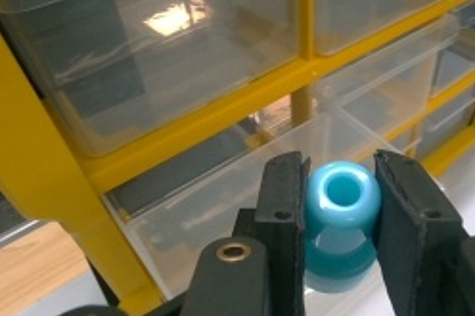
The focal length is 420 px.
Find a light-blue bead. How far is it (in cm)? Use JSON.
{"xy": [343, 198], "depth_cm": 9.8}
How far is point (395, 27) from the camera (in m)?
0.245
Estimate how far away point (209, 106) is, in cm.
18.9
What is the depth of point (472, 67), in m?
0.360
